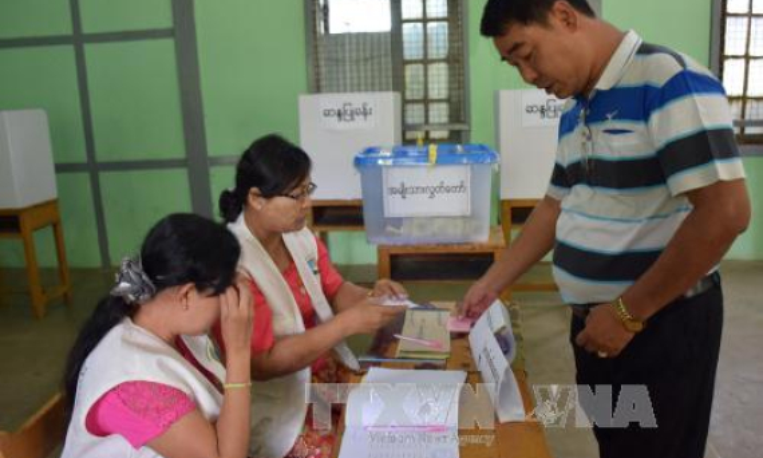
depth order the wooden table near column 441, row 256 vs the spot at pixel column 636, row 382 - farther = the wooden table near column 441, row 256
the blue and white striped shirt near column 636, row 165 camera depth = 2.29 m
line length the blue and white striped shirt near column 636, row 165 to the wooden table near column 441, row 256 = 1.53 m
further back: the spot at pixel column 522, row 16 or the spot at pixel column 153, row 47 = the spot at pixel column 153, row 47
the spot at pixel column 101, row 201 distance to camera = 5.52 m
true distance the spot at pixel column 522, row 16 to the spot at pixel column 153, row 47 = 3.35 m
